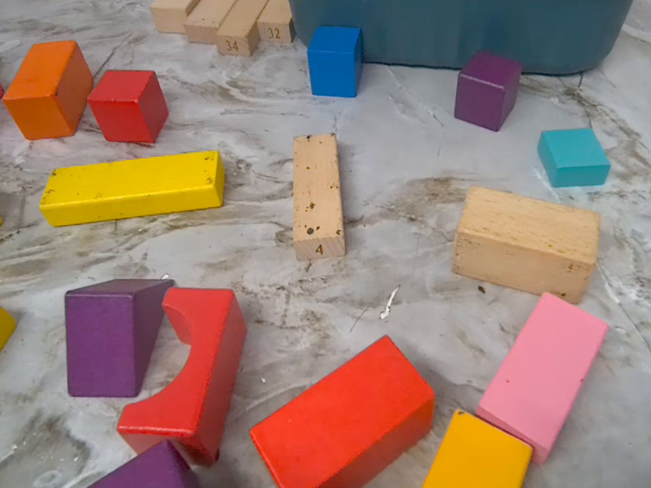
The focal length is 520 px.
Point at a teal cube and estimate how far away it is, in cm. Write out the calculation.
Position in the image: (573, 156)
Endpoints: (541, 160), (605, 156)
Apparent span = √((605 − 541)² + (160 − 156)²) = 64 px
Real span ≈ 3.2 cm
Distance = focal length × real span ÷ apparent span = 520 × 3.2 ÷ 64 = 26.0 cm
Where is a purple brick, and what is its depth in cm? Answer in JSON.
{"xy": [112, 311], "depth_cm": 21.4}
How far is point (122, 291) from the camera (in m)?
0.219
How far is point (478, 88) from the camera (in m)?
0.304
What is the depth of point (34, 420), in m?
0.213
